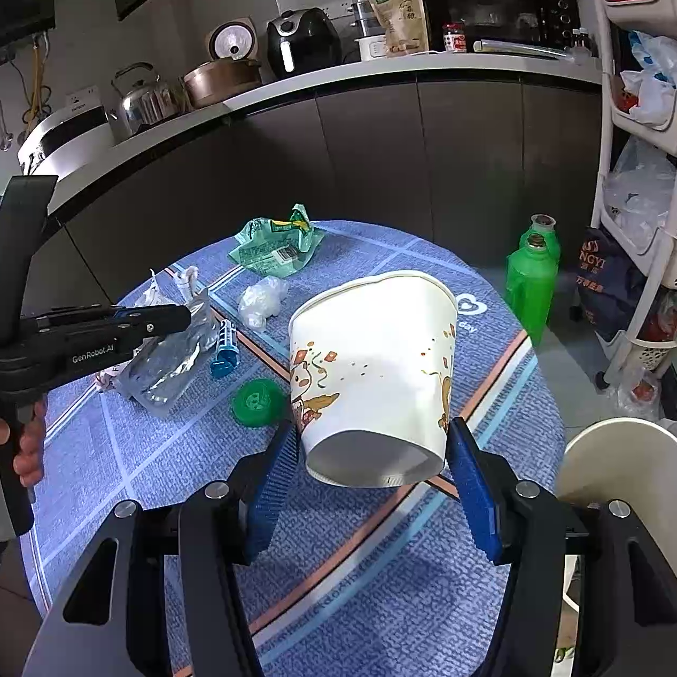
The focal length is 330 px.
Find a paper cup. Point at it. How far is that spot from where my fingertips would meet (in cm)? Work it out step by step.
Where the fingertips would meet: at (375, 438), depth: about 12.9 cm
Paper cup: at (377, 374), depth: about 11.6 cm
Forward = object depth - fingertip depth = 11.6 - 12.9 = -1.3 cm
Right of the fingertips: about 0.0 cm
Down from the fingertips: about -2.7 cm
Total distance = sqrt(forward^2 + right^2 + down^2) = sqrt((-1.3)^2 + 0.0^2 + (-2.7)^2) = 3.0 cm
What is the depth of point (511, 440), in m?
0.17
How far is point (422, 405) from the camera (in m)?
0.11
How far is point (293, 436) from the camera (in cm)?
11.1
